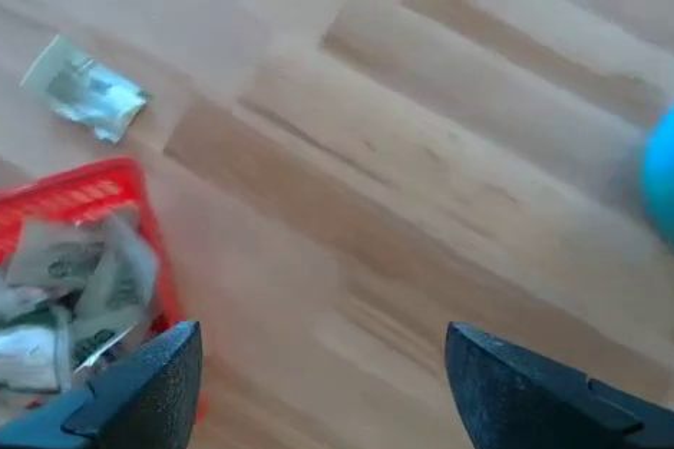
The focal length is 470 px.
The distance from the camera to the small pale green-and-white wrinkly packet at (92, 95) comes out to 25.4 centimetres.
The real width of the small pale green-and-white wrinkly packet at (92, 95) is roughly 3.5 centimetres.
